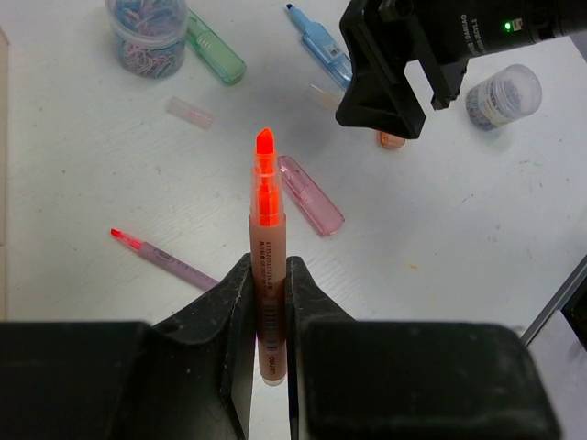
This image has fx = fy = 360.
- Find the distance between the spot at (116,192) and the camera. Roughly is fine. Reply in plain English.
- The spot at (116,192) has a depth from the camera of 29 cm.
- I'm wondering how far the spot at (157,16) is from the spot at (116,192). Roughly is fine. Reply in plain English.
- The estimated distance from the spot at (157,16) to the spot at (116,192) is 14 cm.
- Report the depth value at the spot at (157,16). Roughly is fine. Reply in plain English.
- In camera coordinates, the spot at (157,16) has a depth of 28 cm.
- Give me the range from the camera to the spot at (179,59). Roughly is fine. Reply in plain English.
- The camera is separated from the spot at (179,59) by 31 cm.
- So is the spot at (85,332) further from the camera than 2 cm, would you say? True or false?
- true
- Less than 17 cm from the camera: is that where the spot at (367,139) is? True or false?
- false
